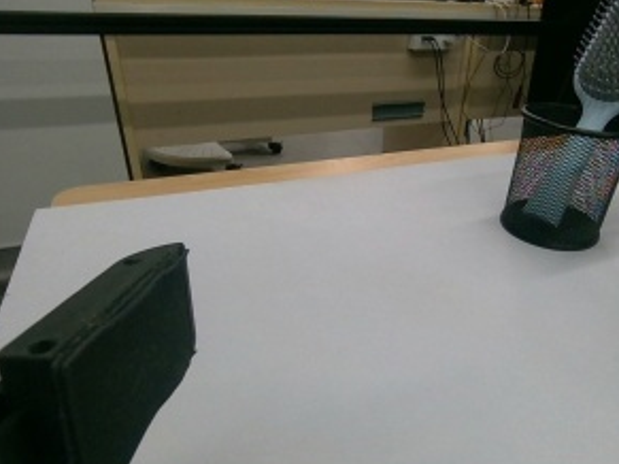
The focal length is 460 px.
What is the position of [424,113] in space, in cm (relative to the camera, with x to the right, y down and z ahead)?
(42.5, -43.6, 166.8)

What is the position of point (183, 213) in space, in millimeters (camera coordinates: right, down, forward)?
(-105, -15, 406)

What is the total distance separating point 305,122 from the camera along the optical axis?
1558mm

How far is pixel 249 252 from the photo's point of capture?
35.1 centimetres

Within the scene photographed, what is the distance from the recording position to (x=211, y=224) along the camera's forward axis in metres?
0.389

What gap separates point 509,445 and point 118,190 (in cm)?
43.4

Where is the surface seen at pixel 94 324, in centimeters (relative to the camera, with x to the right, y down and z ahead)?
(-2.9, 1.3, 6.6)

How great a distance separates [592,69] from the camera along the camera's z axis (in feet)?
1.144

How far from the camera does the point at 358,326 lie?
0.275 m

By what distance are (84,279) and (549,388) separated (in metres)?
0.293

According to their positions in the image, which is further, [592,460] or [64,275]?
[64,275]

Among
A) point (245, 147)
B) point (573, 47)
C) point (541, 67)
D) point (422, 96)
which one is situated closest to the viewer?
point (573, 47)

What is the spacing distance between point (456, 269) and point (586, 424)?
0.459 ft

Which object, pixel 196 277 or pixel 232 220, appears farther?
pixel 232 220

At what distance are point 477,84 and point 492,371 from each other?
1636 mm

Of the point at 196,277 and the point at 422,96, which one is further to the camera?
the point at 422,96

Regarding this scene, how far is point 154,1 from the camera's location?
1.209 metres

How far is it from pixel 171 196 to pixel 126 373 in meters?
0.379

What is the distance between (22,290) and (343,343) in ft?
0.679

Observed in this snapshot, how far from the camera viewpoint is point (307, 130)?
157.5 cm

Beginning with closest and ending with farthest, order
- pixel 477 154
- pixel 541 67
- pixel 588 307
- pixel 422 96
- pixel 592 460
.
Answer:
1. pixel 592 460
2. pixel 588 307
3. pixel 477 154
4. pixel 541 67
5. pixel 422 96

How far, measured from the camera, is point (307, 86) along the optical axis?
58.76 inches

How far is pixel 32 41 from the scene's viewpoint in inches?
47.16
